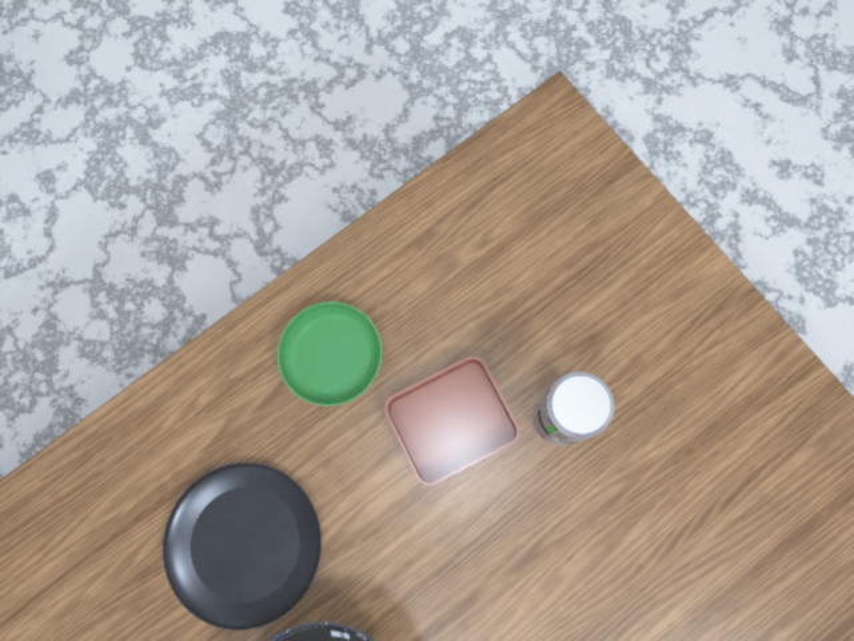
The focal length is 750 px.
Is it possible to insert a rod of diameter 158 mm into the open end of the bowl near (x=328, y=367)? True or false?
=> false
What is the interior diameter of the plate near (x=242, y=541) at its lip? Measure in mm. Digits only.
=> 149
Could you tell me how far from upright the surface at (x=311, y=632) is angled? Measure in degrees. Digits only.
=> 25
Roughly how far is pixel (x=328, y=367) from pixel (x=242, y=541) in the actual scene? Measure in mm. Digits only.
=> 183
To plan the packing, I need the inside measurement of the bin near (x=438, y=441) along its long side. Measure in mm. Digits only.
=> 100
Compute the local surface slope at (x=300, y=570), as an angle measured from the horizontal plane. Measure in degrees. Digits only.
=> 17
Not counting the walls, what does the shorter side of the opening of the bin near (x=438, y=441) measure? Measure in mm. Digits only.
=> 86
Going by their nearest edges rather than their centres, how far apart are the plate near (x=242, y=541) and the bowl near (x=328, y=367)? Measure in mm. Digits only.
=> 70
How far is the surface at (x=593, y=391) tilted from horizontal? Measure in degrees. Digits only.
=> 0
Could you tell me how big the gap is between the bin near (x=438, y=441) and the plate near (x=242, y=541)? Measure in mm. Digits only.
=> 100
